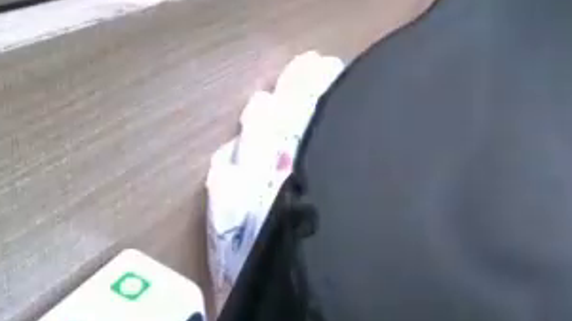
Question: what is distance of point (137, 8) to the camera
A: 338 mm
B: 240 mm
C: 121 mm
D: 170 mm
Answer: A

Question: I'd like the distance from the camera to point (287, 33).
A: 154 mm
B: 338 mm
C: 228 mm
D: 502 mm
Answer: D

Question: Is point (333, 4) less than 300 mm away from where the picture was taken?
A: No
B: Yes
Answer: A

Question: Any idea how far point (228, 151) is from point (333, 4)?
A: 398 mm
B: 194 mm
C: 814 mm
Answer: B

Question: Which sits closer to the camera, point (111, 154) or point (228, 151), in this frame?
A: point (111, 154)
B: point (228, 151)
Answer: A

Question: Estimate depth: point (111, 247).
A: 217 mm
B: 387 mm
C: 121 mm
D: 692 mm
Answer: B

Question: Distance, point (111, 247) to point (0, 217)?
A: 44 mm
B: 21 mm
C: 198 mm
D: 93 mm
Answer: D

Question: What's the 3D distance point (287, 33) to point (137, 8)?
A: 100 mm
B: 54 mm
C: 183 mm
Answer: C

